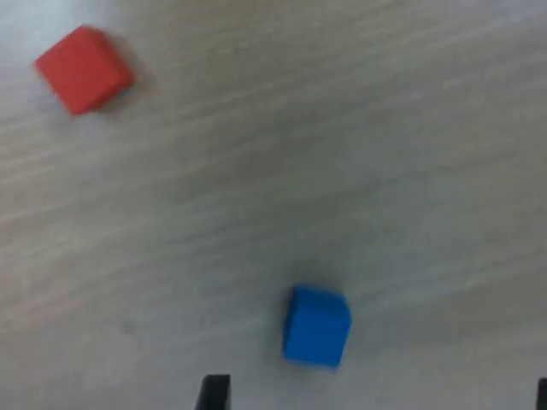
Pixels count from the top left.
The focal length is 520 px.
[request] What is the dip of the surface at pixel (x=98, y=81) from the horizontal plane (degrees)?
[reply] 4 degrees
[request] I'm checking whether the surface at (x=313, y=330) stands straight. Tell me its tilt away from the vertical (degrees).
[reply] 88 degrees
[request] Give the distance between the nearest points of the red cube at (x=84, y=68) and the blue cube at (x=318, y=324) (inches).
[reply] 4.6 inches
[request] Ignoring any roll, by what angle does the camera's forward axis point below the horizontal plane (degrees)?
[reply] 76 degrees
